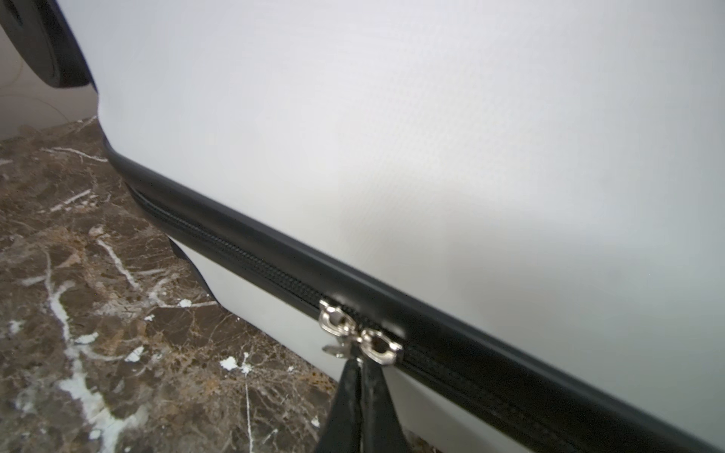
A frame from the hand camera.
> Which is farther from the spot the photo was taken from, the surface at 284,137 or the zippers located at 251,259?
The zippers located at 251,259
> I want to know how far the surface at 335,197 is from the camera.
2.5 inches
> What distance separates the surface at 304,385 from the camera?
6.4 inches
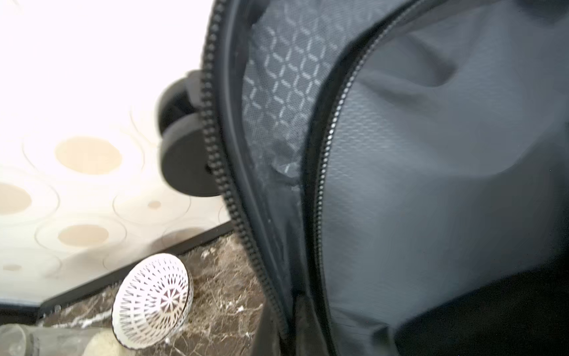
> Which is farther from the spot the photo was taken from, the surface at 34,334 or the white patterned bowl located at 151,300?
The white patterned bowl located at 151,300
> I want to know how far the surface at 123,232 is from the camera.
14.4 inches
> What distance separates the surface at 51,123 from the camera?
8.6 inches
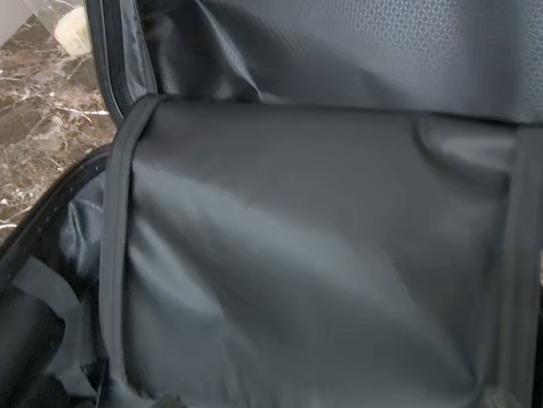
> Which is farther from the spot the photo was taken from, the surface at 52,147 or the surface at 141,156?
The surface at 52,147
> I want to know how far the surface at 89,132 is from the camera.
21.8 inches
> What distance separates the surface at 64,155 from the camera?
21.4 inches
